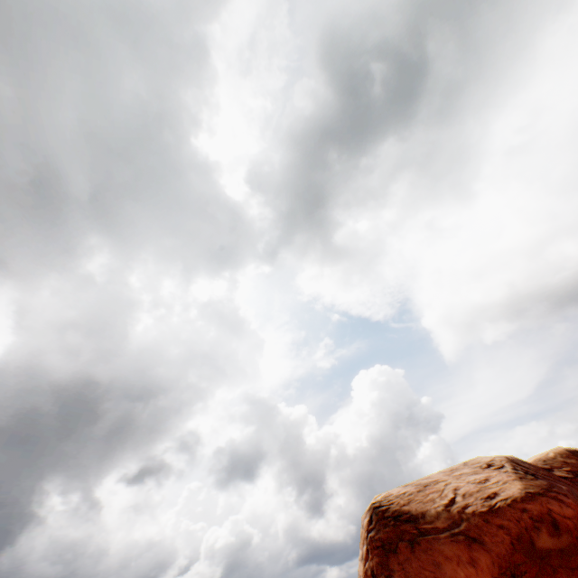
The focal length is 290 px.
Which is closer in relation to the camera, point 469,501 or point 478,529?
point 478,529

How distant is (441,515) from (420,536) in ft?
4.58

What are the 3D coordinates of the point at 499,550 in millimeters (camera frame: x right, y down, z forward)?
(8380, 10390, 11484)

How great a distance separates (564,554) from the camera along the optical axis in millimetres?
11539

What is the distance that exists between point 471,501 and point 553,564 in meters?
2.97

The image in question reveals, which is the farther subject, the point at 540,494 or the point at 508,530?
the point at 540,494

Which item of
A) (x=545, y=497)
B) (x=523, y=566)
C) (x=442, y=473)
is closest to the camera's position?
(x=523, y=566)

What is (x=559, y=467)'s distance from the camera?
60.2ft

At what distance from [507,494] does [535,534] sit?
5.15 ft

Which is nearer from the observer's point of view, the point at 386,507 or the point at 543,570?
the point at 543,570

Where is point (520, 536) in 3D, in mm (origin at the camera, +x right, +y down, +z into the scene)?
(9356, 10012, 11672)

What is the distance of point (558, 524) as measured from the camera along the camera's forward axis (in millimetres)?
11891

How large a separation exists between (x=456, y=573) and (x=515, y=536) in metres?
2.86

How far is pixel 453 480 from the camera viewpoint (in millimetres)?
15742

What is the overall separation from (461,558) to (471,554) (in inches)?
16.6

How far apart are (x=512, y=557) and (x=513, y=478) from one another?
3.92 m

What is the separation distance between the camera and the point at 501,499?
42.7 feet

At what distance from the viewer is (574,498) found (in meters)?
14.4

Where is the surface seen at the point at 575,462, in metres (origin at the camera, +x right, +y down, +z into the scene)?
(18.46, 11.19, 18.61)

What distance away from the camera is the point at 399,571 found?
1256cm

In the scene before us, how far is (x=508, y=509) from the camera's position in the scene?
12.4 meters

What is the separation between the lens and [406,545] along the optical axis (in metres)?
12.9

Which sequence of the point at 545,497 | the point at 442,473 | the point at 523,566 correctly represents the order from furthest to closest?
the point at 442,473 > the point at 545,497 > the point at 523,566
